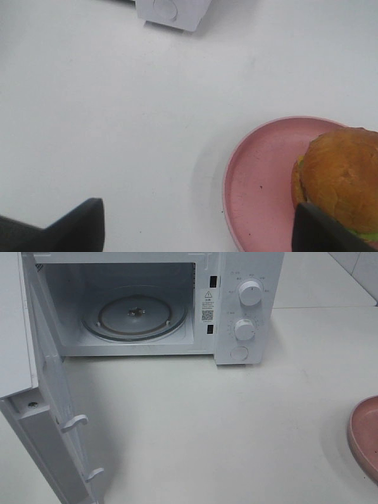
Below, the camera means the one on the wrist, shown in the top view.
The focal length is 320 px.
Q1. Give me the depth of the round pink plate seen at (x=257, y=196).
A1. 35.0 cm

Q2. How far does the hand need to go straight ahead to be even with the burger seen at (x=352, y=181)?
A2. 13.0 cm

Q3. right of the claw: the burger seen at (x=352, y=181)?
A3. yes

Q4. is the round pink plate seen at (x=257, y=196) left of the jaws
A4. no

